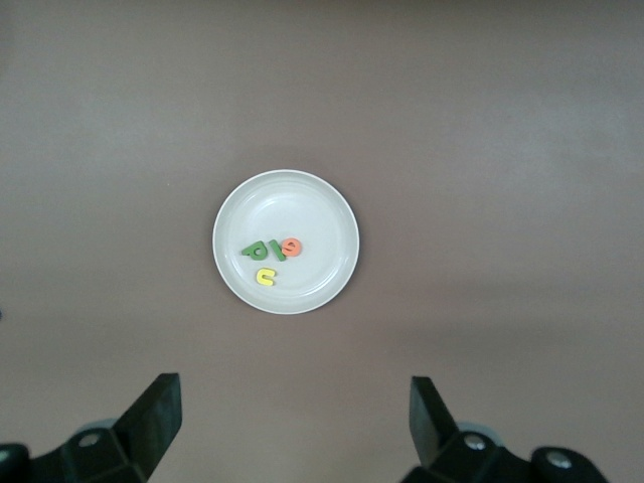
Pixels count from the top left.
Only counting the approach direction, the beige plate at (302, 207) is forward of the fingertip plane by 0.39 metres.
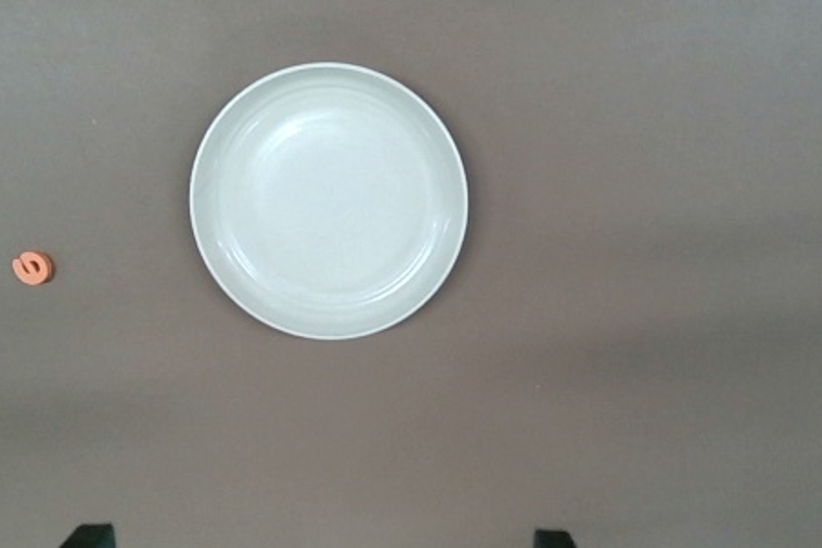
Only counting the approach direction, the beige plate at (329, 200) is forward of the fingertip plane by 0.37 metres.
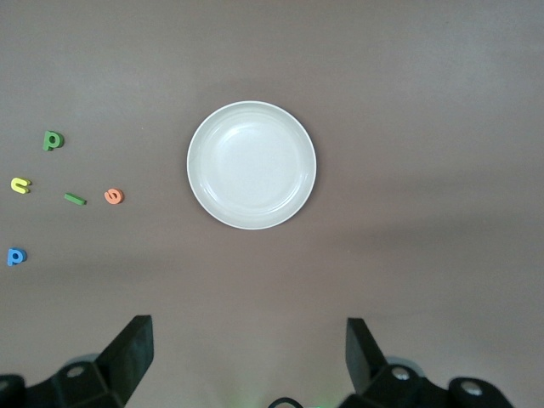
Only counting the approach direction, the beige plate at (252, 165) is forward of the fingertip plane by 0.37 metres.
